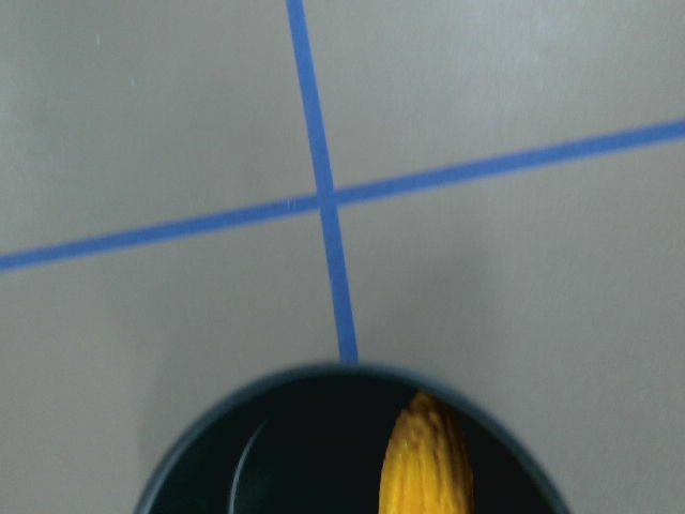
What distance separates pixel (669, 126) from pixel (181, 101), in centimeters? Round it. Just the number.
28
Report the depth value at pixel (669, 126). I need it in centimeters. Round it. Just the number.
26
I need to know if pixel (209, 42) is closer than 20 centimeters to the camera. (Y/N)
N
